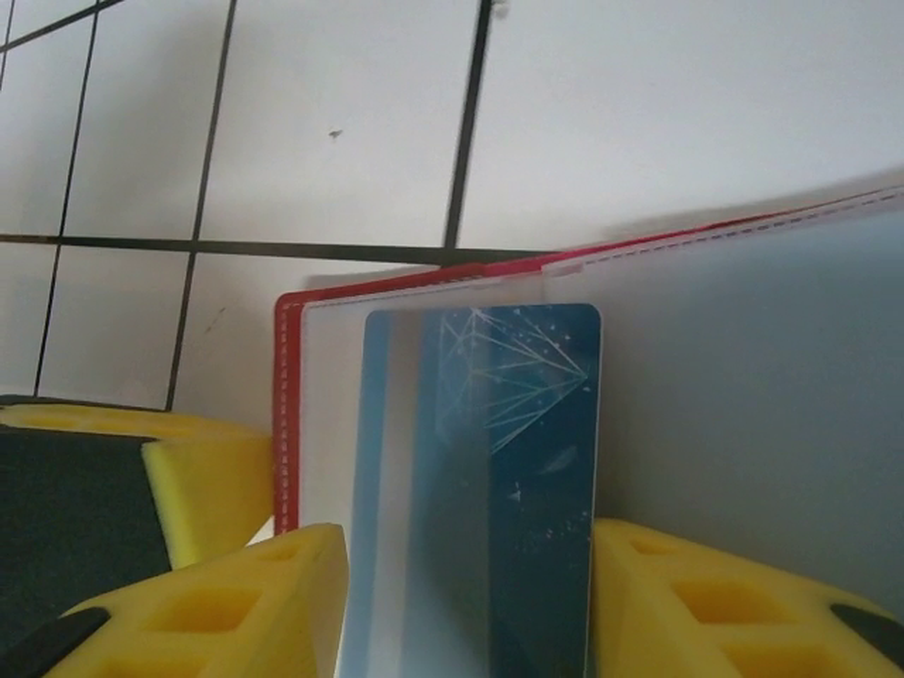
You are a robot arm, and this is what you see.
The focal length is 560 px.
<question>Should the end effector go left or right so it's aligned with the red folding wallet near x=290, y=411?</question>
<answer>Left.</answer>
<question>Alignment to the teal-blue plastic card near x=480, y=451, two components please: lateral and vertical.</question>
<answer>0.3 centimeters right and 1.3 centimeters up.</answer>
<question>Could you estimate how far the red folding wallet near x=290, y=411 is from the camera?</question>
<answer>14.3 centimeters.</answer>
